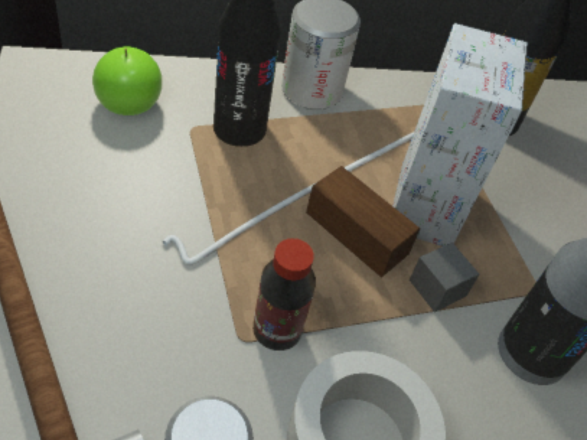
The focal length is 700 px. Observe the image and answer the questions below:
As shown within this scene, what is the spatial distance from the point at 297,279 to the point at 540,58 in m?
0.384

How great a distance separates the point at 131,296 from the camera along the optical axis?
0.625 metres

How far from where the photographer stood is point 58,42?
1747mm

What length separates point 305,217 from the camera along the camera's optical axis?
0.704m

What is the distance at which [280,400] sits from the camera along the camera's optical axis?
0.584 m

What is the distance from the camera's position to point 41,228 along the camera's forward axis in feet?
2.151

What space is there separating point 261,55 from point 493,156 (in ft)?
0.764

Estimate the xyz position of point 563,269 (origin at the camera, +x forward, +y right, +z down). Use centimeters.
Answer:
(53.9, 20.3, 3.7)

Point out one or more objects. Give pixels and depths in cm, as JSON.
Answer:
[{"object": "box", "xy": [460, 130], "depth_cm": 58.8}]

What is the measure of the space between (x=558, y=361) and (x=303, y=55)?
1.286 feet

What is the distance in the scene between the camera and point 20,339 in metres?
0.559

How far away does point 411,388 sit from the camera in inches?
21.81

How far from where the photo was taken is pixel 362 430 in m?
0.578

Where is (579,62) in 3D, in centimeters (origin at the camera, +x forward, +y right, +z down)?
(197.4, 80.2, -44.3)

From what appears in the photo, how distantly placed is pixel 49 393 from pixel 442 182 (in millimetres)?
376
